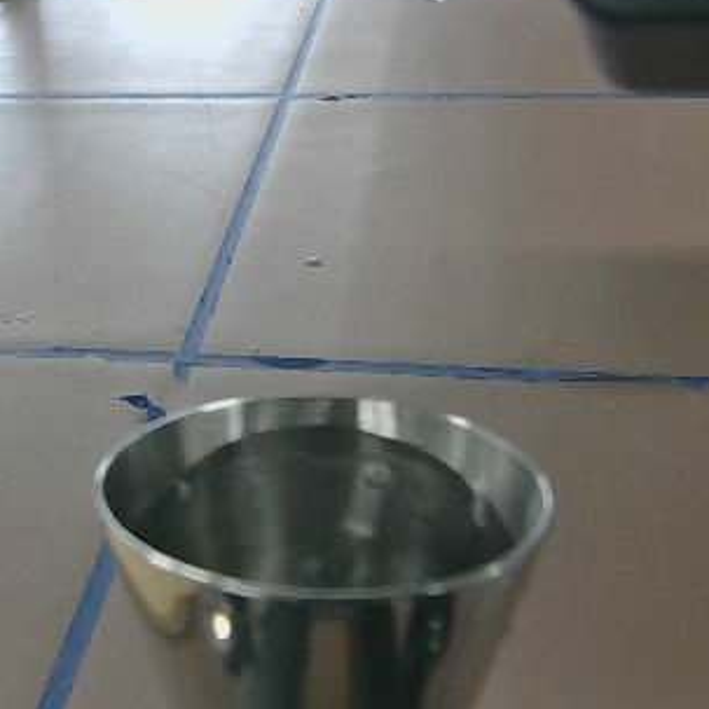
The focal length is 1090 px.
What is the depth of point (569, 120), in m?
0.84
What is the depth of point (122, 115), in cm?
91.8
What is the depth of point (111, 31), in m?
1.14
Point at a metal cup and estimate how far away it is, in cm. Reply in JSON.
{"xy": [324, 555], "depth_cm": 17.2}
